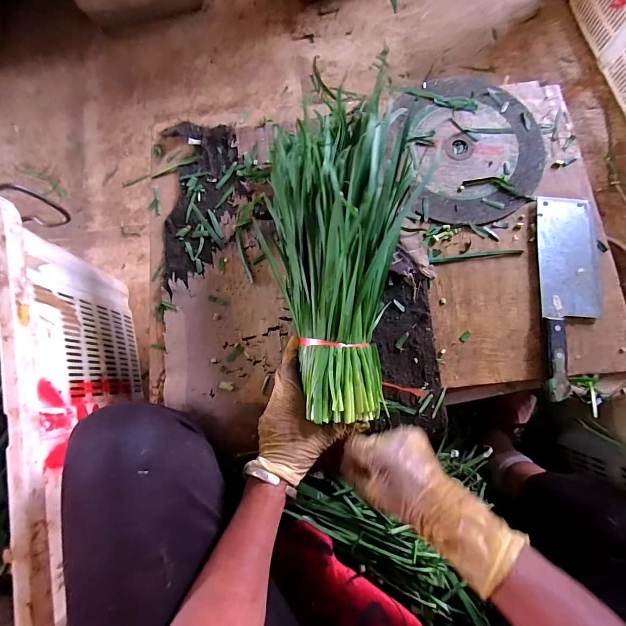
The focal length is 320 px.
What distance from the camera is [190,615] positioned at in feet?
0.862

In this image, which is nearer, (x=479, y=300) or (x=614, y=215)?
(x=479, y=300)

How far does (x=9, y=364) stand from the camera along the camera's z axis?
379 millimetres

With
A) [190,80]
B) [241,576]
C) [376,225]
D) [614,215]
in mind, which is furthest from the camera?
[190,80]

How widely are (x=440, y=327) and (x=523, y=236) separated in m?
0.184

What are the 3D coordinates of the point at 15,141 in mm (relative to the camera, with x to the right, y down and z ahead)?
(-764, -439, 821)

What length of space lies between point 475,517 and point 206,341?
0.365 meters

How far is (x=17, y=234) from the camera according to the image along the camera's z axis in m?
0.425

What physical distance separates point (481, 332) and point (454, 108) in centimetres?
35.0

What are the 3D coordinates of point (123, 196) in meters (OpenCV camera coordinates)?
(-0.469, -0.286, 0.790)

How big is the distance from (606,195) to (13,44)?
1.551 meters

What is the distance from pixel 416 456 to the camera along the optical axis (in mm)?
322

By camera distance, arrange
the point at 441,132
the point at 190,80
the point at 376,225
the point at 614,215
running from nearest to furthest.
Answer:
1. the point at 376,225
2. the point at 441,132
3. the point at 614,215
4. the point at 190,80

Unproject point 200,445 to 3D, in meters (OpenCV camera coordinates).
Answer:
(-0.128, 0.151, 0.363)

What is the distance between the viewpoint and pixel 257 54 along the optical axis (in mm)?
854

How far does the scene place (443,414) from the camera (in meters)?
0.422

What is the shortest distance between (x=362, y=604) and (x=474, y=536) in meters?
0.207

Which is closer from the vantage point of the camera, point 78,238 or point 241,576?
point 241,576

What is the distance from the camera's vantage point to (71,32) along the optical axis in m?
0.855

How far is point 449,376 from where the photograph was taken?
43.8 cm

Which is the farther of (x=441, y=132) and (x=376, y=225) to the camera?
(x=441, y=132)

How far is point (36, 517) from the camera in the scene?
1.178 ft

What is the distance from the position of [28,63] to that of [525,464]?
4.763 feet
